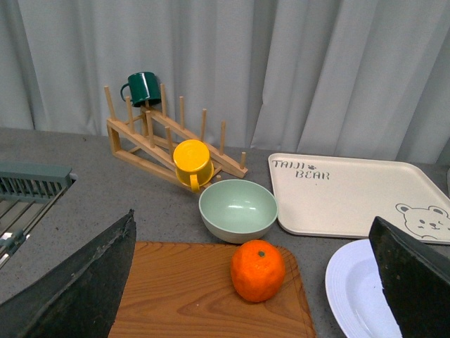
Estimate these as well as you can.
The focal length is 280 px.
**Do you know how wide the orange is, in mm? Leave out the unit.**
73

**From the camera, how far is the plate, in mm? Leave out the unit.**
398

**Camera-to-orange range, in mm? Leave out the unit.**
351

